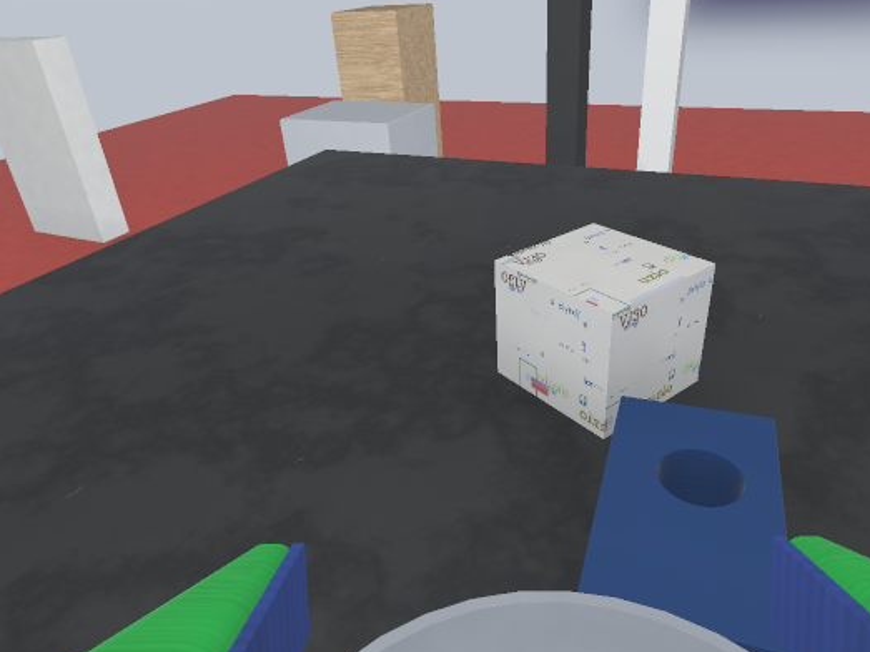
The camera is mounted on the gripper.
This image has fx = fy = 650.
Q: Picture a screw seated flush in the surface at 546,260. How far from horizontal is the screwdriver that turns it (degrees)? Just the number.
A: 90
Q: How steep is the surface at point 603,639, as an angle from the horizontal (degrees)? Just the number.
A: 80
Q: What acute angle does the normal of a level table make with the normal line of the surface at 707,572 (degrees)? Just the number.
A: 0
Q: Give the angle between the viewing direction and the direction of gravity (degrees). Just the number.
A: 61
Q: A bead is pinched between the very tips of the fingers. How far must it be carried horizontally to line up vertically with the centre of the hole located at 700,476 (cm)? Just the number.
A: 10.9
